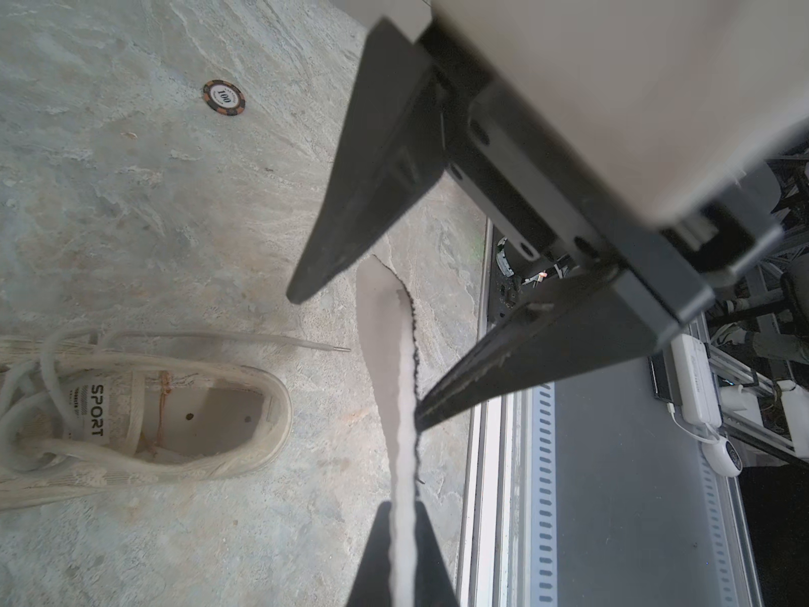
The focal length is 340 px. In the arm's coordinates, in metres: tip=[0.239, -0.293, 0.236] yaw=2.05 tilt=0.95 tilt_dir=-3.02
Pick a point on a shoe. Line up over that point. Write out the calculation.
Shoe: pixel (59, 420)
Where the gripper would land: (282, 484)
Gap right in the image ≈ -0.126 m
Gap up in the image ≈ 0.031 m
Image right, in the arm's axes = (cos(yaw), sin(yaw)) = (cos(2.05), sin(2.05)) = (-0.461, 0.887)
Image up, in the arm's axes = (-sin(yaw), cos(yaw)) = (-0.887, -0.461)
Move = gap right * image right + gap up * image up = -0.126 * (-0.461, 0.887) + 0.031 * (-0.887, -0.461) = (0.031, -0.126) m
Target = tip + move = (0.239, -0.293) + (0.031, -0.126) = (0.270, -0.419) m
Length of the move = sqrt(0.031^2 + (-0.126)^2) = 0.130 m
Lined up to begin with (within 0.02 m)? 0.130 >= 0.02, so no
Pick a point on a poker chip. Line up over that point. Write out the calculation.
Poker chip: pixel (221, 95)
Where the gripper would land: (282, 484)
Gap right in the image ≈ -0.110 m
Gap up in the image ≈ 0.348 m
Image right, in the arm's axes = (cos(yaw), sin(yaw)) = (cos(2.05), sin(2.05)) = (-0.461, 0.887)
Image up, in the arm's axes = (-sin(yaw), cos(yaw)) = (-0.887, -0.461)
Move = gap right * image right + gap up * image up = -0.110 * (-0.461, 0.887) + 0.348 * (-0.887, -0.461) = (-0.258, -0.258) m
Target = tip + move = (0.239, -0.293) + (-0.258, -0.258) = (-0.019, -0.551) m
Length of the move = sqrt((-0.258)^2 + (-0.258)^2) = 0.365 m
Lined up to begin with (within 0.02 m)? 0.365 >= 0.02, so no
